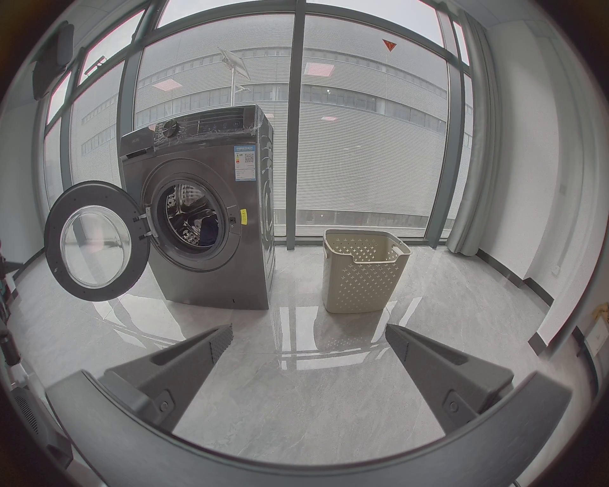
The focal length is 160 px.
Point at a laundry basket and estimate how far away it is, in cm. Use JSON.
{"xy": [364, 262], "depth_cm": 62.1}
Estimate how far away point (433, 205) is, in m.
1.42
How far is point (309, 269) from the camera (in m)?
1.09
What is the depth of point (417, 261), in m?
1.23
